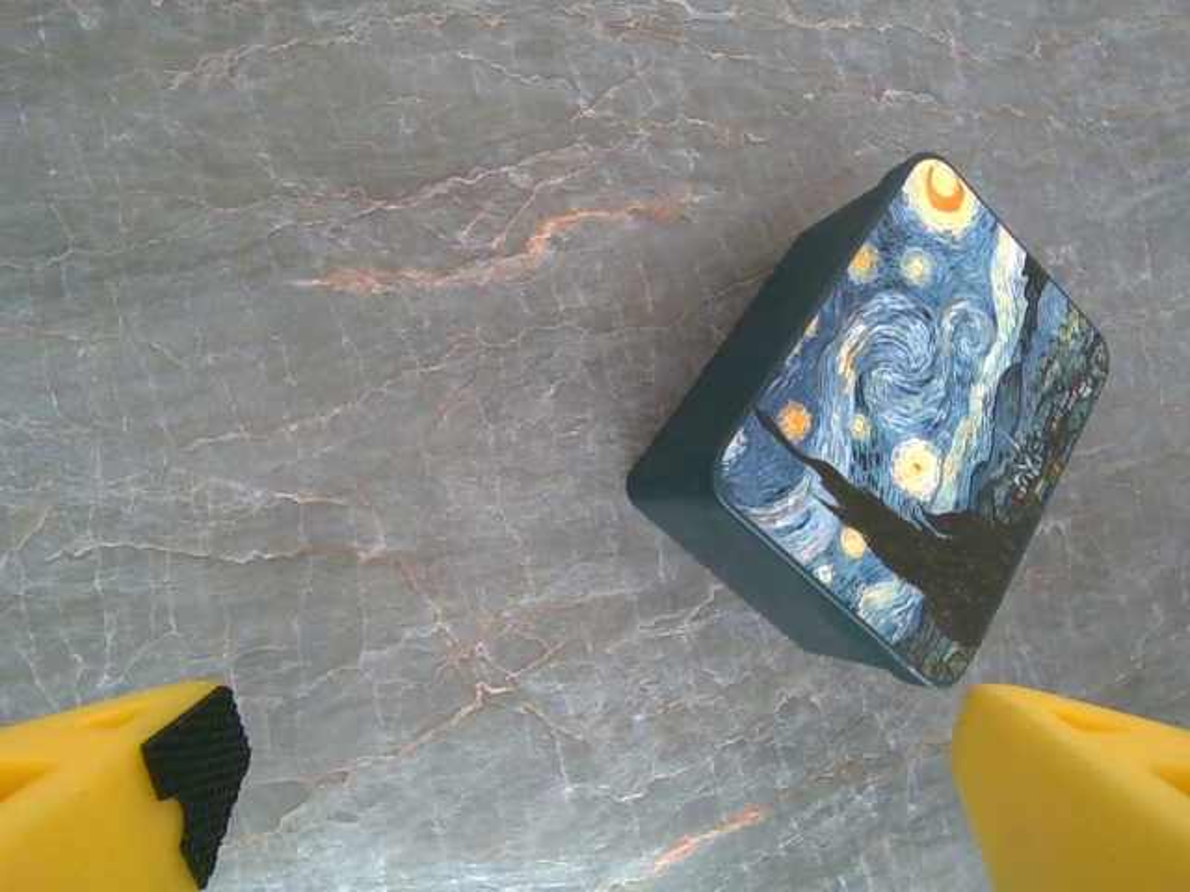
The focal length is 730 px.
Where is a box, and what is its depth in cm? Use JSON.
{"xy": [895, 419], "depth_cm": 26.4}
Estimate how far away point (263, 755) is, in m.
0.249
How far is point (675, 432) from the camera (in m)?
0.293
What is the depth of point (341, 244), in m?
0.277
